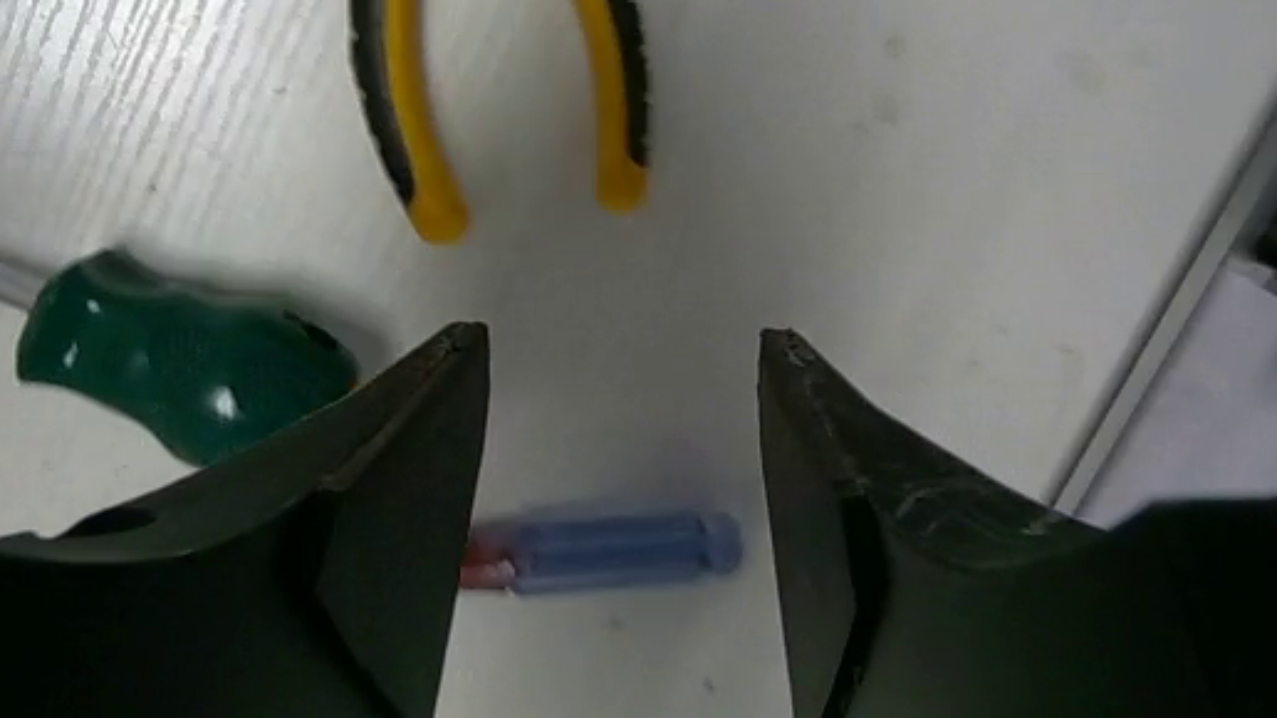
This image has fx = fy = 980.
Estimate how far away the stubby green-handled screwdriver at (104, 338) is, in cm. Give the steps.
Real size: about 2.8 cm
Edges: (86, 393), (132, 257)
Apparent size = sqrt((132 - 86)^2 + (393 - 257)^2) = 144 px
Distance = focal length * real size / apparent size = 980 * 2.8 / 144 = 19.1 cm
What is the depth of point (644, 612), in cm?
24.7
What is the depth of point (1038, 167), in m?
0.245
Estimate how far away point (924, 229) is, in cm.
24.1
